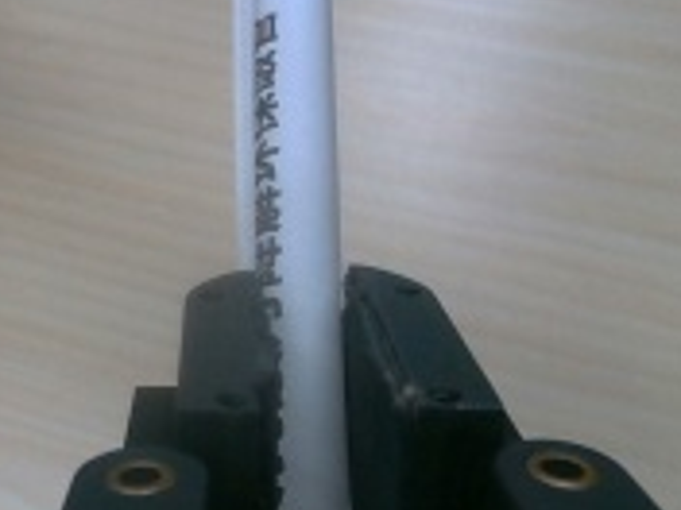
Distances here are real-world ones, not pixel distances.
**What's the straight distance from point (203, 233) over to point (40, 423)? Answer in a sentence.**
They're about 7.6 cm apart.

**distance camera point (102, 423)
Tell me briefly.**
21.0 cm or so.

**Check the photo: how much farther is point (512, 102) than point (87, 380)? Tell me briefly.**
by 8.4 cm

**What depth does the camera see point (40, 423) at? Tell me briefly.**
About 20.9 cm from the camera.

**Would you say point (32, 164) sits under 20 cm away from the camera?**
No.

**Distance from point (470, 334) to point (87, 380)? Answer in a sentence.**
My estimate is 10.5 cm.

